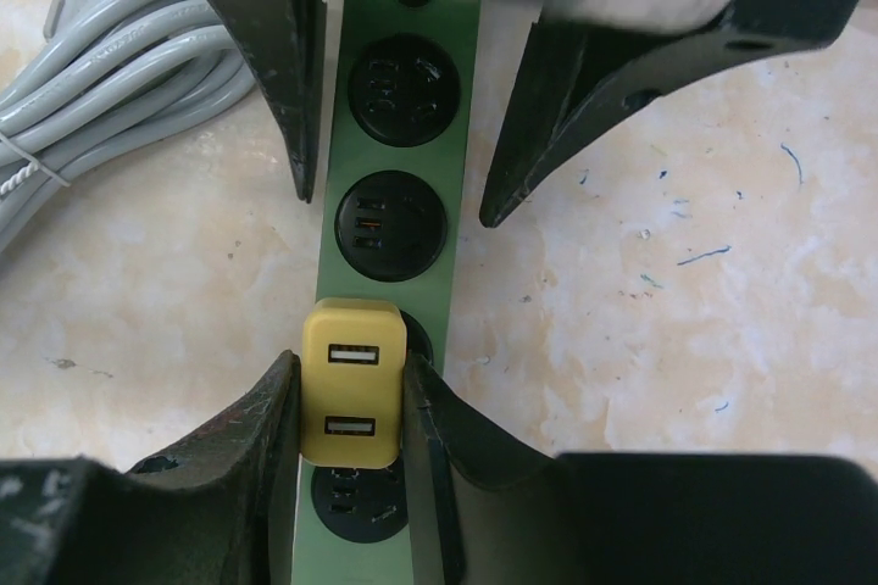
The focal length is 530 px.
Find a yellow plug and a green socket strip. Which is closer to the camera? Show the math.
Yellow plug: pixel (354, 329), depth ≈ 13.0 cm
Green socket strip: pixel (333, 561), depth ≈ 17.3 cm
Comparison: 13.0 < 17.3
Answer: yellow plug
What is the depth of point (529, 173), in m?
0.154
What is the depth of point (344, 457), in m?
0.132
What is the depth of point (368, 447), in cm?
13.2
